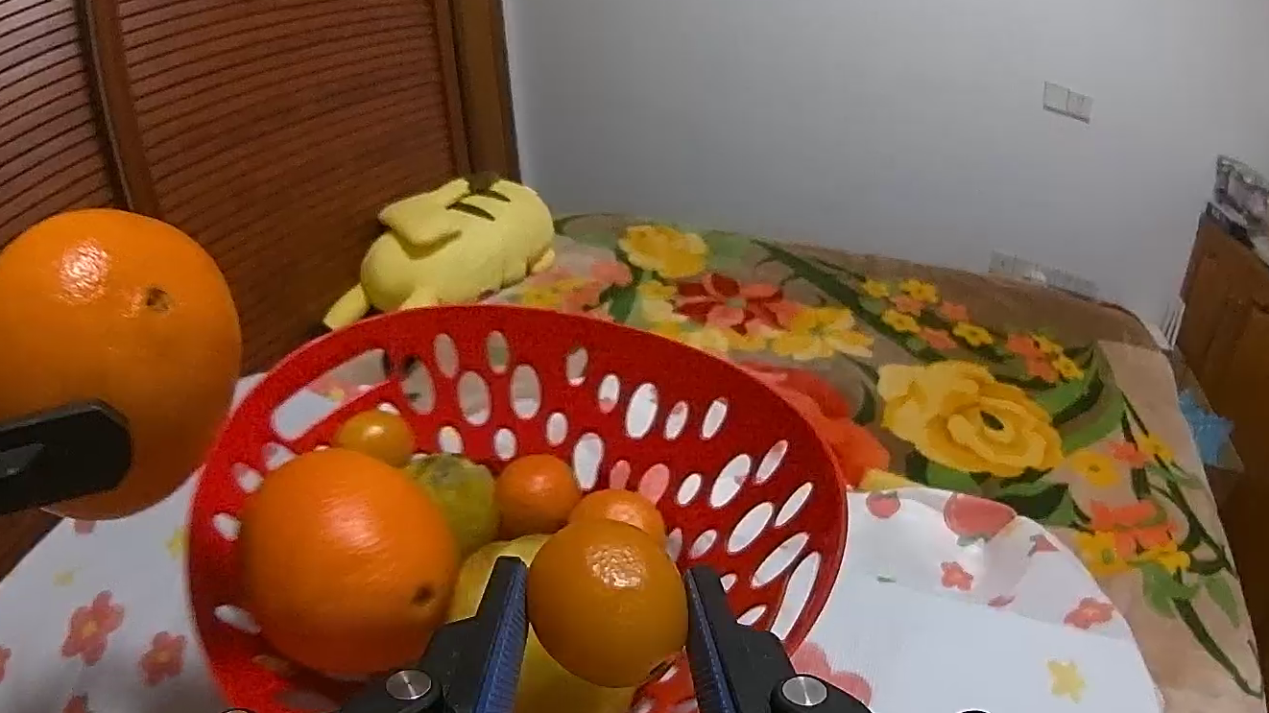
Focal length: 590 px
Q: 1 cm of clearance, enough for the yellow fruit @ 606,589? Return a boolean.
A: False
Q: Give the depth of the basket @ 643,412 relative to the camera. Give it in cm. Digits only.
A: 30.9
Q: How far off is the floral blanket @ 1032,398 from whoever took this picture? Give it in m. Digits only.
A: 0.781
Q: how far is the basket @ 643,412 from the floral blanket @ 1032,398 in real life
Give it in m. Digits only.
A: 0.828
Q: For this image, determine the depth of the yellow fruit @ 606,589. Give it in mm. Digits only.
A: 105
